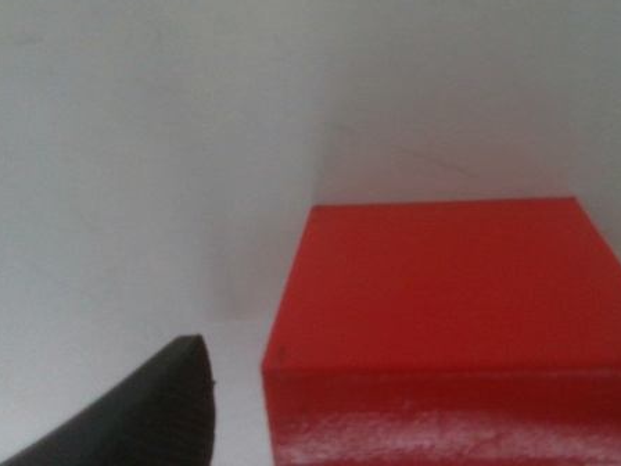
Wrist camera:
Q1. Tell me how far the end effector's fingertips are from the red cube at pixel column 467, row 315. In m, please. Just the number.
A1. 0.038

